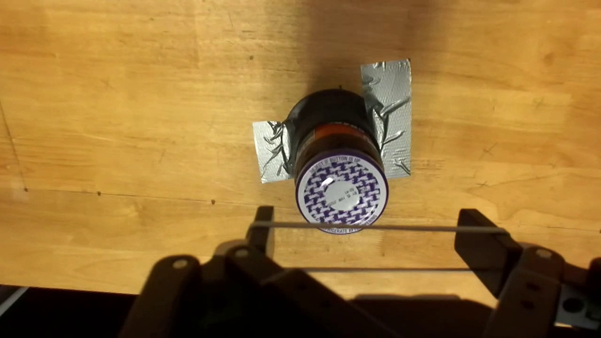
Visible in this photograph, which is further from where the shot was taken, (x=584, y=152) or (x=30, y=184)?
(x=30, y=184)

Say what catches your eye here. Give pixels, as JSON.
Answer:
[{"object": "band", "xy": [409, 227]}]

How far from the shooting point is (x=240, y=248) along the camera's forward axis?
4.55 inches

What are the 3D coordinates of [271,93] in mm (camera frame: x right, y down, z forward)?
(-30, -79, 349)

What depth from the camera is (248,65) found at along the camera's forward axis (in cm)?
33.9

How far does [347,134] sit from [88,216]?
0.342m

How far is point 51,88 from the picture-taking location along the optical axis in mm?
356

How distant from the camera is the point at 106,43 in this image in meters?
0.336

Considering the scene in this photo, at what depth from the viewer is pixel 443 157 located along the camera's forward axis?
1.206ft

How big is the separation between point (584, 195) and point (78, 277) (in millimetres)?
615

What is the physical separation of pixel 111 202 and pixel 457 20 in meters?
0.415

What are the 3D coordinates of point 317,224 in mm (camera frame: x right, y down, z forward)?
(11, 38, 246)

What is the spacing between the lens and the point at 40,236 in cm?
42.8

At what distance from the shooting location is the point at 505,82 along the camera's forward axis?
33.5 centimetres

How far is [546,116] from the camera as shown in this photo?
0.346 m

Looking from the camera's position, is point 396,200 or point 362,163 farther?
point 396,200

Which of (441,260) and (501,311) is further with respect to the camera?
(441,260)

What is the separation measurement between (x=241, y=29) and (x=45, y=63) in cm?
20.3
